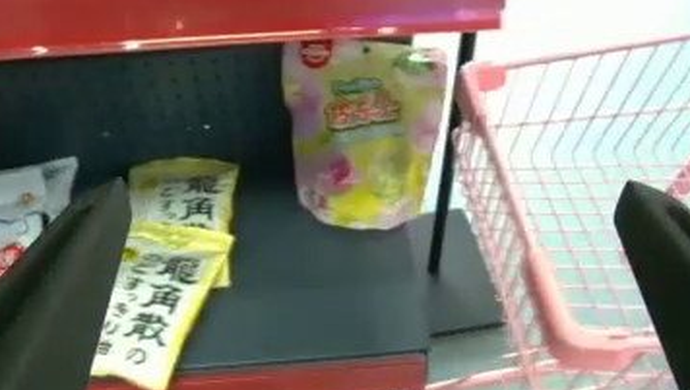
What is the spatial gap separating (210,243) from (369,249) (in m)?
0.175

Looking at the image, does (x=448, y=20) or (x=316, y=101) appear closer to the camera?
(x=448, y=20)

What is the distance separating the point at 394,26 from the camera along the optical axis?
321 millimetres

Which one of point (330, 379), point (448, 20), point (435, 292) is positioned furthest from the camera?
point (435, 292)

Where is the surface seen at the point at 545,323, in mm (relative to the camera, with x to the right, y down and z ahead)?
(126, 81, 404)

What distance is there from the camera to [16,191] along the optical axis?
2.285ft

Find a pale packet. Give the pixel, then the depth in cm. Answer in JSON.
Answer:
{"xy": [365, 127], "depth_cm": 66.8}

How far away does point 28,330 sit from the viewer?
0.085m

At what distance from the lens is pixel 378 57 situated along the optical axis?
2.136 ft

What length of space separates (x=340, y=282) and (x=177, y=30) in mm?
411

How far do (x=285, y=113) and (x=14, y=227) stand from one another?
1.060 ft

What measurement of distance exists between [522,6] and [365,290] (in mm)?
1704

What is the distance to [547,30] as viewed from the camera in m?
2.037

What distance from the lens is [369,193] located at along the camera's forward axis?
2.278 feet

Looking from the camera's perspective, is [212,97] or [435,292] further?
[435,292]

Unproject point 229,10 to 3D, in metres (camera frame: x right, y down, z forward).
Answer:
(-0.057, -0.090, 0.313)

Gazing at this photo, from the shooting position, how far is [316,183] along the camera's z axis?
709mm

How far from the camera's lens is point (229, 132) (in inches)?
30.15
